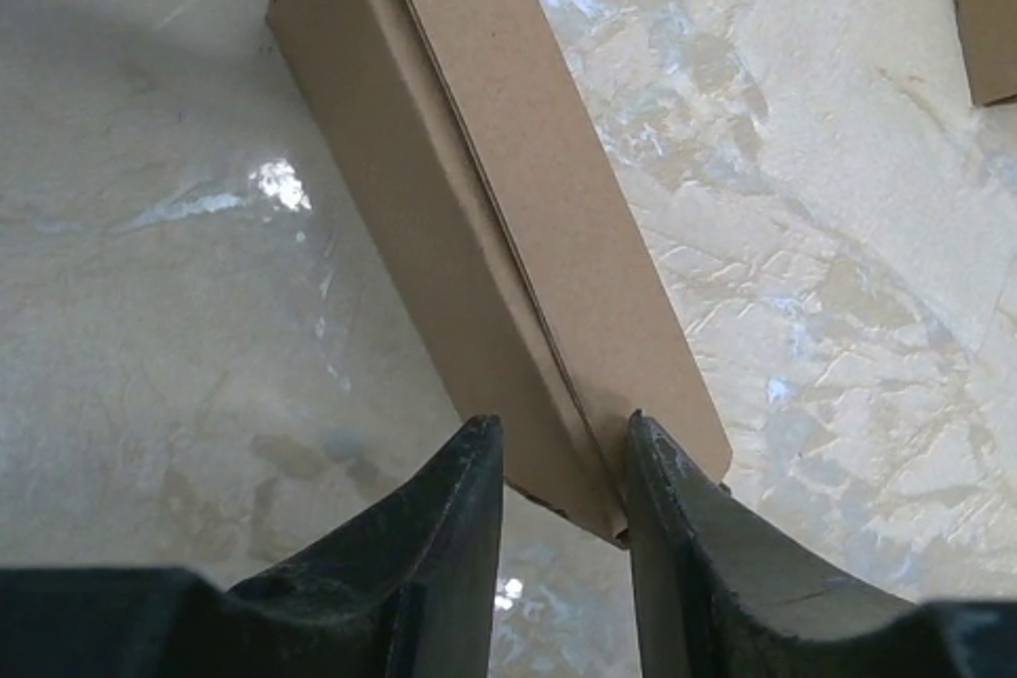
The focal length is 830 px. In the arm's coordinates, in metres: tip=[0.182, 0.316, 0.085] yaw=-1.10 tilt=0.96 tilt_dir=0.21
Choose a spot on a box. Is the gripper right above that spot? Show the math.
Box: at (409, 24)
Spot straight below the gripper: (560, 436)
Offset right in the picture ≈ -0.029 m
Offset up in the picture ≈ 0.070 m
Picture right, in the arm's axes = (cos(yaw), sin(yaw)) = (cos(-1.10), sin(-1.10)) = (0.454, -0.891)
Picture up, in the arm's axes = (-sin(yaw), cos(yaw)) = (0.891, 0.454)
Move = offset right × picture right + offset up × picture up = -0.029 × (0.454, -0.891) + 0.070 × (0.891, 0.454) = (0.049, 0.058) m
Goal = tip + move = (0.182, 0.316) + (0.049, 0.058) = (0.231, 0.374) m
Distance to move = √(0.049² + 0.058²) = 0.076 m
Lined up (within 0.02 m)? 0.076 ≥ 0.02, so no
